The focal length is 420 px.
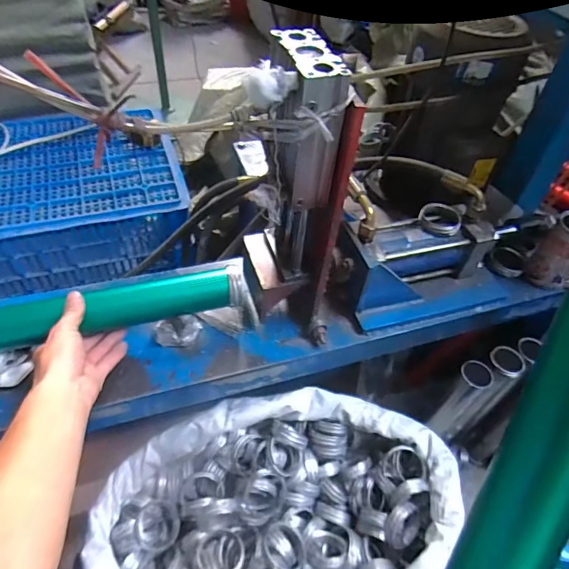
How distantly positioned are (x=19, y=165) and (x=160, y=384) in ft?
2.474

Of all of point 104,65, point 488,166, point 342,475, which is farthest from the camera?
point 104,65

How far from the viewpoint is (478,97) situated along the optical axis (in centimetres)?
67.1

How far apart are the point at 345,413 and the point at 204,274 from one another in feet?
0.915

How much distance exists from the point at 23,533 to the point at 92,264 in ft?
2.445

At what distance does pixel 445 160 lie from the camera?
0.704 m

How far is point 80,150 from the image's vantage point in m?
1.014

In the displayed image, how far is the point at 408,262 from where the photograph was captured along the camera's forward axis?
23.85 inches

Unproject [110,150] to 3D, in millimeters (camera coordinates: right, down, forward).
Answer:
(-423, -326, 1021)

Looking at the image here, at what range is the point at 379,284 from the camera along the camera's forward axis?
57.2 cm

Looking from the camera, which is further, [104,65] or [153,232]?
[104,65]

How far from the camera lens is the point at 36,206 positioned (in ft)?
2.919

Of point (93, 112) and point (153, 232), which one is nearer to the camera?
point (93, 112)

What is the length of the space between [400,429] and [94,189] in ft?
2.632

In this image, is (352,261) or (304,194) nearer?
(304,194)

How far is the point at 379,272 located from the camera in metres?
0.554

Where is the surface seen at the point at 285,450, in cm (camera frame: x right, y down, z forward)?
(0.1, 23.6, 60.1)

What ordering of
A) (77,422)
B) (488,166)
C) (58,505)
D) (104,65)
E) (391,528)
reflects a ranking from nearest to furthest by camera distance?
(58,505)
(77,422)
(391,528)
(488,166)
(104,65)

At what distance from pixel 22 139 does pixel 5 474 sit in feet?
3.158

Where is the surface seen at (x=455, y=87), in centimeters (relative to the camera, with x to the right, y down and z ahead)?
(26.6, -30.8, 65.7)

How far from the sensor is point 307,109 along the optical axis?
34.3 centimetres

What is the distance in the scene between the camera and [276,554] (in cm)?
53.4

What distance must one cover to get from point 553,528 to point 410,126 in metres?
0.670
